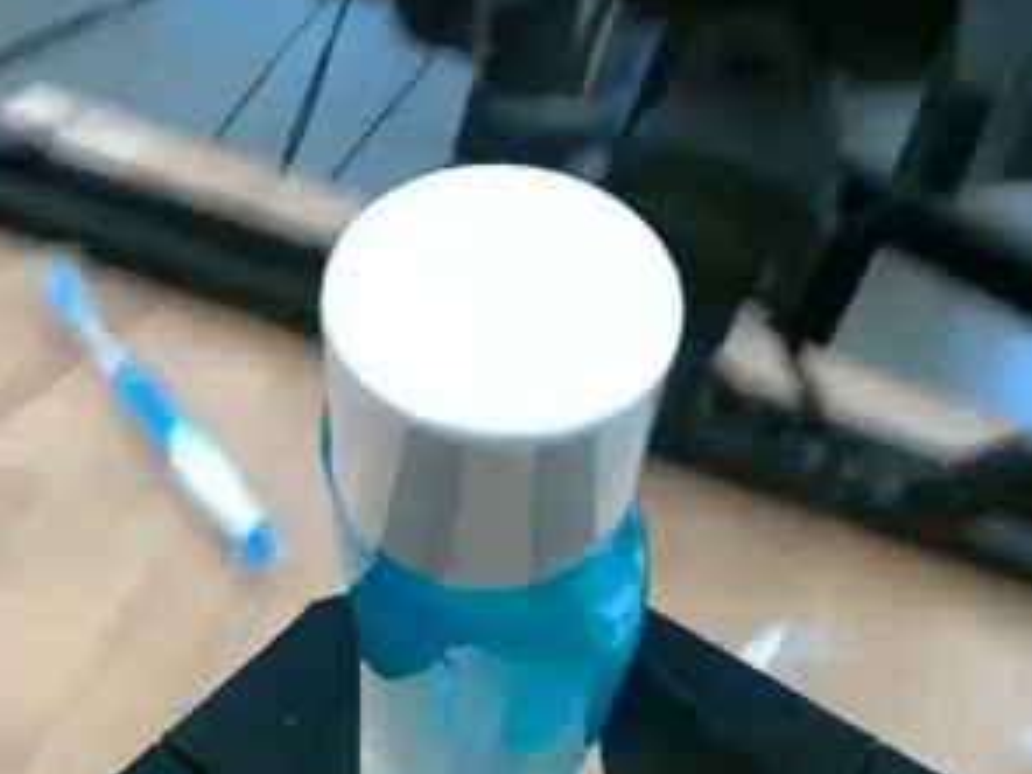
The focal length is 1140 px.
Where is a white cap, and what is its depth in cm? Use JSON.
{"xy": [505, 278], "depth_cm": 7.0}
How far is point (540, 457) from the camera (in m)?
0.067
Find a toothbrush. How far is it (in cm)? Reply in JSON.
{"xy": [201, 467], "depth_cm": 41.5}
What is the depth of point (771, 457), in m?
0.506
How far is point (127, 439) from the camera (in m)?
0.433
